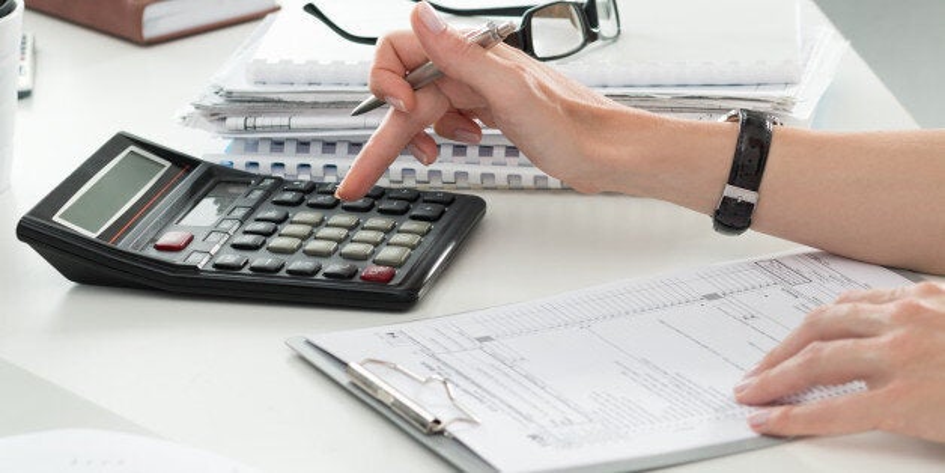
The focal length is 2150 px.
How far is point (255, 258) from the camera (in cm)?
92.4
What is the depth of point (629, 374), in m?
0.842
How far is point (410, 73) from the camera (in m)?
0.981
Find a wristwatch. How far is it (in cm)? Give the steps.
Pixel: (744, 170)
Edges: (730, 234), (757, 112)
Apparent size = √((757 - 730)² + (234 - 112)²) = 125 px
Physical size ≈ 5.6 cm
Depth = focal length · physical size / apparent size = 2150 · 5.6 / 125 = 96.3 cm
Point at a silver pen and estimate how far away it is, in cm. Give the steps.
Pixel: (434, 73)
Edges: (351, 115), (513, 23)
Apparent size = √((513 - 351)² + (115 - 23)²) = 186 px
Physical size ≈ 8.4 cm
Depth = focal length · physical size / apparent size = 2150 · 8.4 / 186 = 97.1 cm
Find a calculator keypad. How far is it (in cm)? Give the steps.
Pixel: (325, 232)
Edges: (187, 259), (443, 217)
Apparent size = √((443 - 187)² + (259 - 217)²) = 259 px
Physical size ≈ 11.3 cm
Depth = focal length · physical size / apparent size = 2150 · 11.3 / 259 = 93.8 cm
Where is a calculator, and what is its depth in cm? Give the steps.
Pixel: (243, 232)
Edges: (26, 214), (459, 246)
Apparent size = √((459 - 26)² + (246 - 214)²) = 434 px
Physical size ≈ 19.0 cm
Depth = focal length · physical size / apparent size = 2150 · 19.0 / 434 = 94.1 cm
